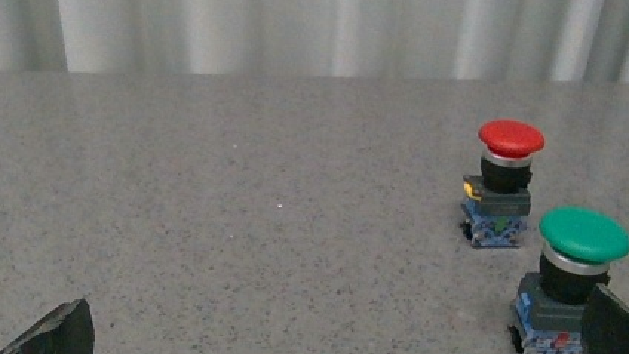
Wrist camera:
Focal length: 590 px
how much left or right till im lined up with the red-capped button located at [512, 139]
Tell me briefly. Probably 13.2 centimetres to the right.
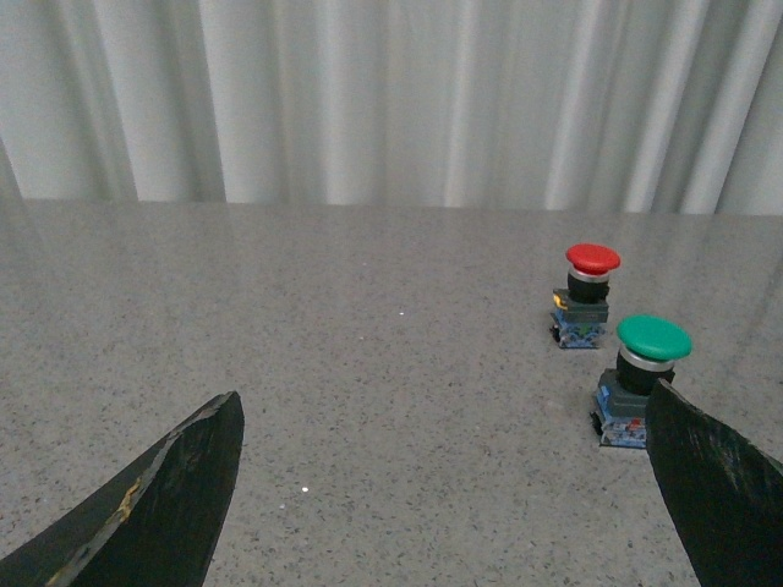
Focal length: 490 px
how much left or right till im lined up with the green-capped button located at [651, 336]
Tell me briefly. Probably 13.3 centimetres to the right.
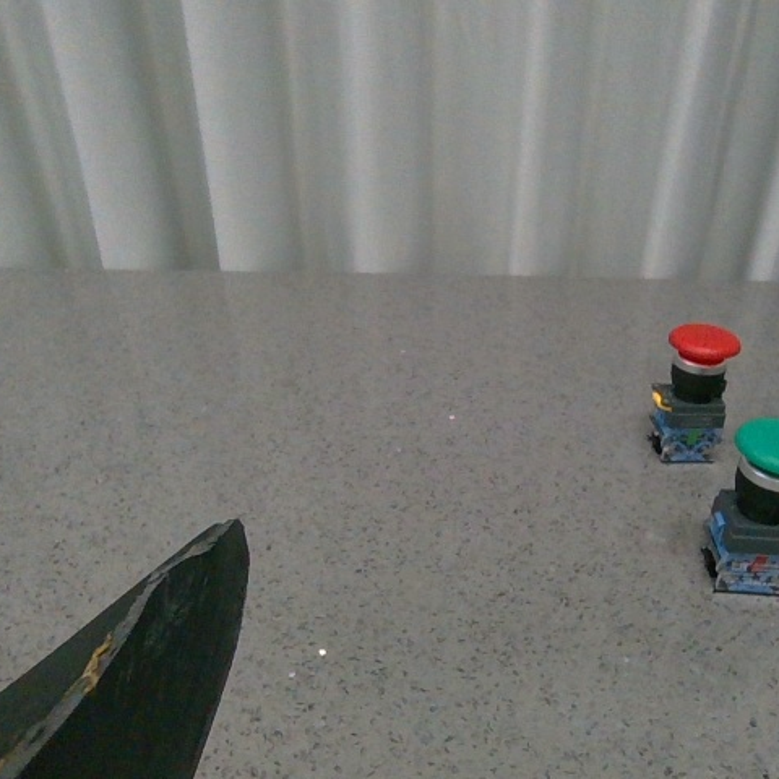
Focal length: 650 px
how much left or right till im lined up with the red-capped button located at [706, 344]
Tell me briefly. Probably 13.3 centimetres to the right.
